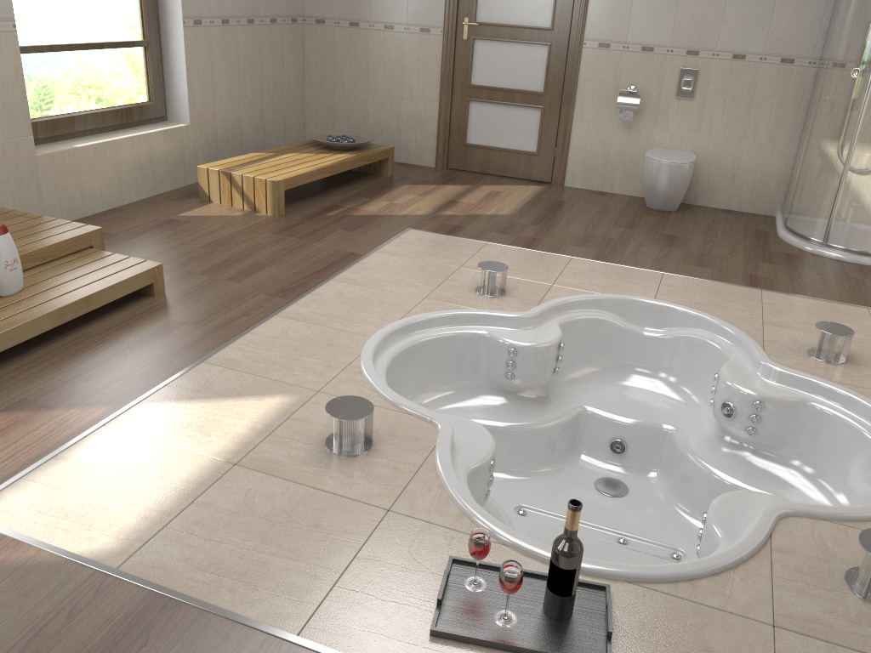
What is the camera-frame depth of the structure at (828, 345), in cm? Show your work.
Opposite edges: (836, 322), (824, 362)
Physical size parallel to the image plane ~ 17.6 cm
Size in pixels = sqrt((836 - 824)**2 + (362 - 322)**2) = 42 px
Focal length ~ 750 px
Distance = focal length * physical size / size in pixels = 750 * 17.6 / 42 = 314.3 cm
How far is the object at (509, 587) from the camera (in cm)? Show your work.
Opposite edges: (512, 559), (506, 627)
Physical size parallel to the image plane ~ 15.4 cm
Size in pixels = sqrt((512 - 506)**2 + (627 - 559)**2) = 68 px
Distance = focal length * physical size / size in pixels = 750 * 15.4 / 68 = 169.9 cm
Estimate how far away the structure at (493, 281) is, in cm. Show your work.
Opposite edges: (491, 260), (491, 296)
Physical size parallel to the image plane ~ 17.3 cm
Size in pixels = 296 - 260 = 36 px
Distance = focal length * physical size / size in pixels = 750 * 17.3 / 36 = 360.4 cm
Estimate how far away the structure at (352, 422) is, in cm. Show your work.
Opposite edges: (349, 395), (349, 456)
Physical size parallel to the image plane ~ 18.9 cm
Size in pixels = 456 - 395 = 61 px
Distance = focal length * physical size / size in pixels = 750 * 18.9 / 61 = 232.4 cm
